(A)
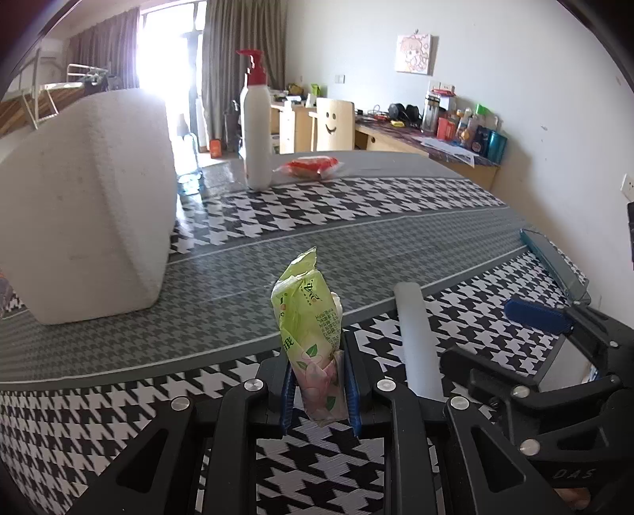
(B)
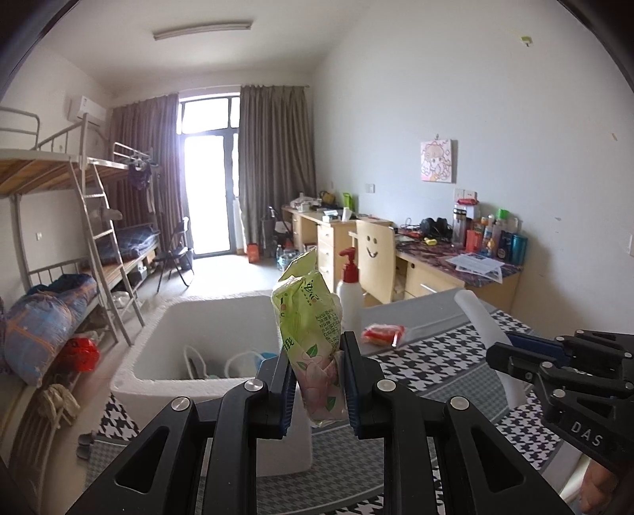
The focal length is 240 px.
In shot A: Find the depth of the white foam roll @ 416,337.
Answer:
0.152 m
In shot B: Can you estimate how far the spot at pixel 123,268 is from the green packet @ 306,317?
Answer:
2.147 m
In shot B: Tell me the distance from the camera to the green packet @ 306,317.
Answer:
0.103 m
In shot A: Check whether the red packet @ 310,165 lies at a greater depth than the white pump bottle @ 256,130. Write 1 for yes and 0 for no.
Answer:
1
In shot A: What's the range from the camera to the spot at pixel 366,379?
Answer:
0.083 m
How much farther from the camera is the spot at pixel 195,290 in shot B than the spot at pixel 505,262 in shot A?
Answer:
2.252 m
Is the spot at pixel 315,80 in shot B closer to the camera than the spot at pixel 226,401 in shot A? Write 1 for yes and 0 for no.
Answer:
0
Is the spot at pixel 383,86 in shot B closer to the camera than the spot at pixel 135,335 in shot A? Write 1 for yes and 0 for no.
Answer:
0
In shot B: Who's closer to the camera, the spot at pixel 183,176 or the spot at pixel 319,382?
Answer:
the spot at pixel 319,382
